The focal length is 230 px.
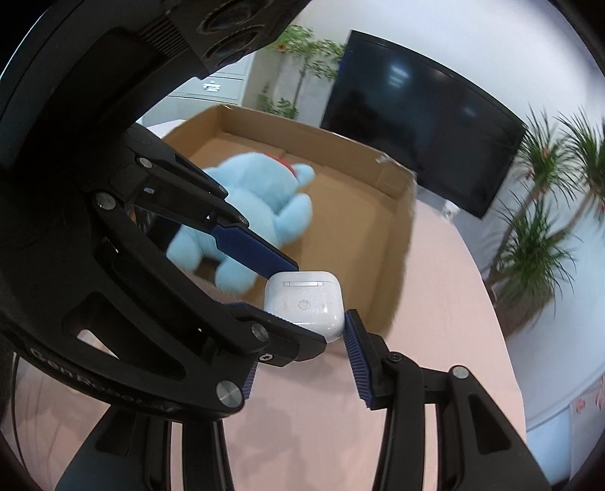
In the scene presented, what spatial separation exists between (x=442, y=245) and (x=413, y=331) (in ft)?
1.259

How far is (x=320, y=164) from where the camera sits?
1.380 ft

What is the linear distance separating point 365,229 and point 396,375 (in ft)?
1.018

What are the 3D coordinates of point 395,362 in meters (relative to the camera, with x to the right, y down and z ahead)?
(0.036, 0.042, 0.076)

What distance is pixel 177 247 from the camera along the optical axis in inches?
8.91

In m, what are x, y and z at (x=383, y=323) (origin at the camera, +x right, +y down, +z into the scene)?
(0.084, 0.074, 0.218)

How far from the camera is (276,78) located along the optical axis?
1.072 m

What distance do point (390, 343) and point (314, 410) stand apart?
14.4 centimetres

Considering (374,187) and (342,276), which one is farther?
(374,187)

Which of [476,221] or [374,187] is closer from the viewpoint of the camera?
[374,187]

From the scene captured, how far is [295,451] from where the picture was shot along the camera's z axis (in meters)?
0.157

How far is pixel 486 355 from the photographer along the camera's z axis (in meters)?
0.305

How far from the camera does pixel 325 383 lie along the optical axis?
0.746ft

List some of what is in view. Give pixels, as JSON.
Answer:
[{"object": "box", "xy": [397, 226]}]

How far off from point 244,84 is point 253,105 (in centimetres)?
16.0

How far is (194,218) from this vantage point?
0.121 m

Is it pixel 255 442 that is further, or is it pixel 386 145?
pixel 386 145

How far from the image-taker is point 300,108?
1.160 m
